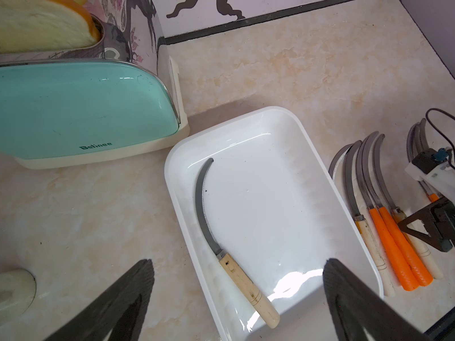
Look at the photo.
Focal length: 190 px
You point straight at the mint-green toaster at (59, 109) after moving 19.2 cm left and 4.3 cm up.
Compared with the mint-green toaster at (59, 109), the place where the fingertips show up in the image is lower.
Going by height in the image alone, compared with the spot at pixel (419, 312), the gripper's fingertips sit higher.
